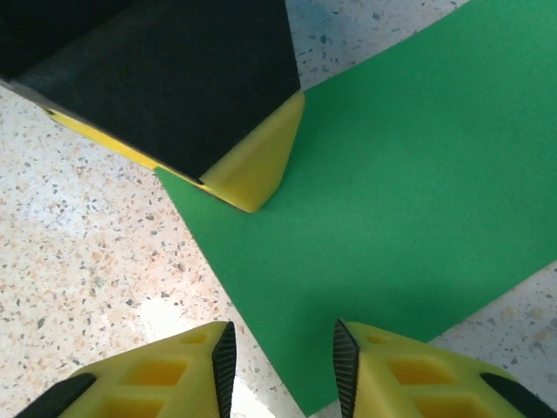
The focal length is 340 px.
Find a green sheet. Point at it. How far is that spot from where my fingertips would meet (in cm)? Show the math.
Where the fingertips would meet: pixel (284, 339), depth ~ 9.3 cm
Green sheet: pixel (412, 209), depth ~ 13.3 cm
Ahead = object depth - fingertip depth = 13.3 - 9.3 = 4.0 cm
Right of the fingertips ~ 5.1 cm
Down from the fingertips ~ -3.6 cm
Total distance = sqrt(ahead**2 + right**2 + down**2) = sqrt(4.0**2 + 5.1**2 + (-3.6)**2) = 7.4 cm
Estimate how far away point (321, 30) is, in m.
0.17
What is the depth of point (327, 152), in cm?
14.8
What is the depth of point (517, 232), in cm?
12.2
